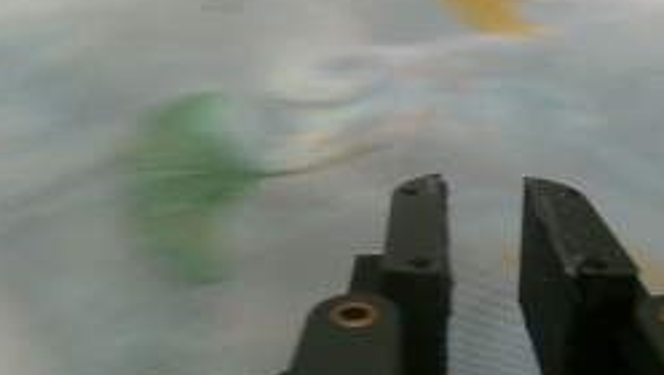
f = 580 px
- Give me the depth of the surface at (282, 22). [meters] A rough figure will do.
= 0.25
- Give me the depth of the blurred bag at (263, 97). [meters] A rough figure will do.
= 0.22
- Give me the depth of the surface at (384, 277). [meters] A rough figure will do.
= 0.08
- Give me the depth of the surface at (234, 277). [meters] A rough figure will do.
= 0.18
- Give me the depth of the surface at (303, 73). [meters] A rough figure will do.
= 0.23
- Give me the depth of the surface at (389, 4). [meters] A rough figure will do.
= 0.25
